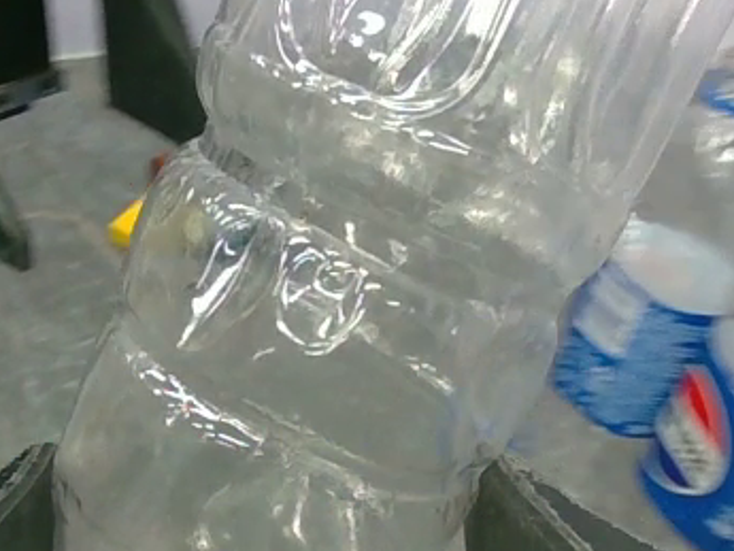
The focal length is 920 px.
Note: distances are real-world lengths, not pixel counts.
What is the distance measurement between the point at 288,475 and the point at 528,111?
56 mm

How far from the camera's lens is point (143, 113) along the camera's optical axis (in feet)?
1.142

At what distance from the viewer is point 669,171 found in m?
0.358

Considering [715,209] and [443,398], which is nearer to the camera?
[443,398]

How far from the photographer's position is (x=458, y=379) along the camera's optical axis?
123 millimetres

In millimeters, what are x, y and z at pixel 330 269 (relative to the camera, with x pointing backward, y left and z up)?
(-120, 5, 1)

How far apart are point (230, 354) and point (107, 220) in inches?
19.60

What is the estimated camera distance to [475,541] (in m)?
0.137

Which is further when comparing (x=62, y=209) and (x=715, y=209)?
(x=62, y=209)

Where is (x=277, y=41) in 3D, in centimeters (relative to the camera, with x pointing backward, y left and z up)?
(-12.3, 1.2, 3.1)

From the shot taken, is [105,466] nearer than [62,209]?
Yes

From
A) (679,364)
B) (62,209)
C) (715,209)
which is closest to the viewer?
(715,209)

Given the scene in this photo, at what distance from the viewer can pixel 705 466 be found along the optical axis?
0.357m

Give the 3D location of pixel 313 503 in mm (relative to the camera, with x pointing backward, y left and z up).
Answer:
(-122, 7, -31)

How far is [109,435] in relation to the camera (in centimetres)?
12.8

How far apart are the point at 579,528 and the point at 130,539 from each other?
0.062 metres

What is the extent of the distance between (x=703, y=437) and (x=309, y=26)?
288mm

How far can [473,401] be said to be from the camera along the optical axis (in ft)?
0.409

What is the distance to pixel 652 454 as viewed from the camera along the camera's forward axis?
1.288 feet

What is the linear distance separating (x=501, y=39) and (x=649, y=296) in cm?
27.8

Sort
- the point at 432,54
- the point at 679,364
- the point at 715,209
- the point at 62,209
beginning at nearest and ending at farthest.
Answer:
the point at 432,54
the point at 715,209
the point at 679,364
the point at 62,209

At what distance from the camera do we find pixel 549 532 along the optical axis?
0.104 m
